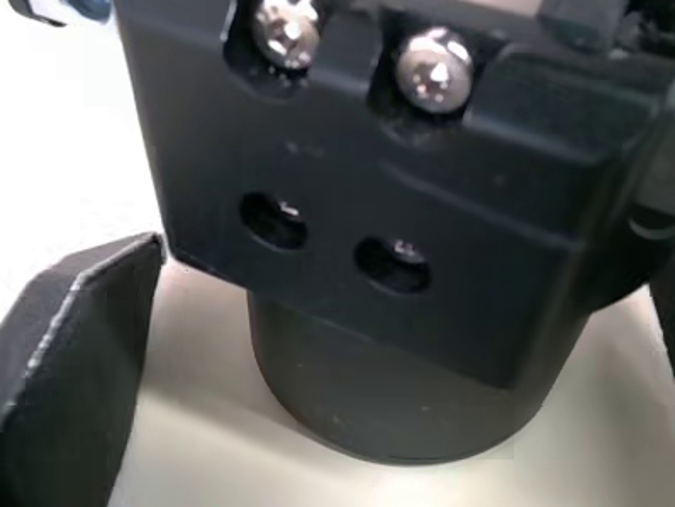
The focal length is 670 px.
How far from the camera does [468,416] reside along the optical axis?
3.10 inches

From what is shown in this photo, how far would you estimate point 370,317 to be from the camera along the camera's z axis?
0.058 metres

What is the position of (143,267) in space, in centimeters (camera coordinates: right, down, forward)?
(-2.7, 0.2, 9.2)

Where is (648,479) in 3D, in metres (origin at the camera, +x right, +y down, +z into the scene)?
(0.041, 0.030, 0.088)

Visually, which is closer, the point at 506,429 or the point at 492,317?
the point at 492,317

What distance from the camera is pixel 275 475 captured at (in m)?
0.088

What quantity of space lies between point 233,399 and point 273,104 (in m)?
0.057

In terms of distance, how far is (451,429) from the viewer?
0.081m

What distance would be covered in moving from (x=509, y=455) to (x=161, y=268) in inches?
2.35

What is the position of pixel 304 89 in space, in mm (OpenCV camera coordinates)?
(-2, -12, 47)

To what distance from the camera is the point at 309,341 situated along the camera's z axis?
0.245ft

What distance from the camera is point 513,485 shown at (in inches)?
3.44

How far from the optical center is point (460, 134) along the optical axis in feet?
0.148

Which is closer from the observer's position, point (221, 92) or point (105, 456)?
point (221, 92)

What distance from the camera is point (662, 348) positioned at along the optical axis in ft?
0.327

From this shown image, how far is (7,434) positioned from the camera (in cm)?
5.9

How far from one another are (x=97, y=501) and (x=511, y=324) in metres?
0.054

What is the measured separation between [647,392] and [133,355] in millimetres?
72

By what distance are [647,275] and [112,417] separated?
0.207ft

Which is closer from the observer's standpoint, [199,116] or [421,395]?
[199,116]
